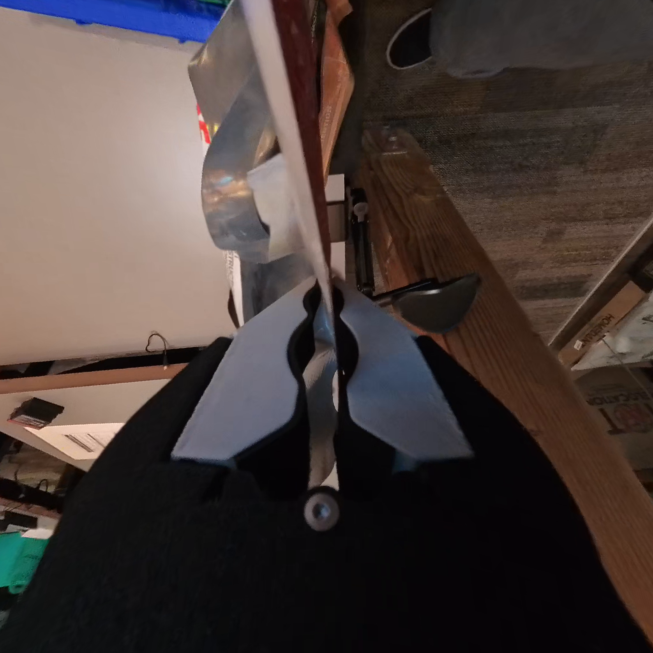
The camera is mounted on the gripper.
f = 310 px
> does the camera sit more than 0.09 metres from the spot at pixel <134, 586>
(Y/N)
N
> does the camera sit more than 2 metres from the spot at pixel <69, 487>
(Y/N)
Y
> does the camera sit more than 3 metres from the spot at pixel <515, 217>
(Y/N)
N
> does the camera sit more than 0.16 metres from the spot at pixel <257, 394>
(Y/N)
N
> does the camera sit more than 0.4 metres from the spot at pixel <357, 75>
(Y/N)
Y
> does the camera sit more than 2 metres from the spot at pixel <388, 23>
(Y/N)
N
